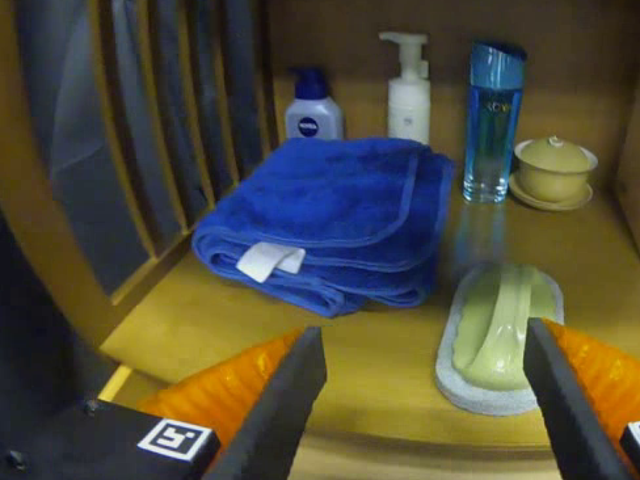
With the folded blue towel at pixel <331, 220> as zero, what's the depth of the saucer at pixel <554, 200>? Reply in plain English. Relative to the folded blue towel at pixel <331, 220>, the saucer at pixel <554, 200> is further back by 7 cm.
Check which of the arched handle at pixel <499, 332> and the spot at <610, 210> is farther from the camera. Reply in plain English. Of the pair the arched handle at pixel <499, 332> and the spot at <610, 210>, the one farther out is the spot at <610, 210>.
Would you say the small blue bottle at pixel <312, 109> is behind the spot at <459, 245>, depth-wise, from the camera's view? yes
In this photo, does the white pump bottle at pixel <408, 89> lie less than 80 cm from the point the shot was taken from? yes
Of the two, the spot at <476, 30> and the spot at <308, 210>, which is closest to the camera? Reply in plain English. Comparing the spot at <476, 30> with the spot at <308, 210>, the nearer to the camera is the spot at <308, 210>.
The spot at <286, 324> vs the spot at <344, 377>: how much deeper into the scene is the first? Reply in plain English. Compared with the spot at <344, 377>, the spot at <286, 324> is farther from the lens by 4 cm.
Camera distance of the spot at <459, 457>? Reply in plain English. Measured from the camera, the spot at <459, 457> is 20 cm away.
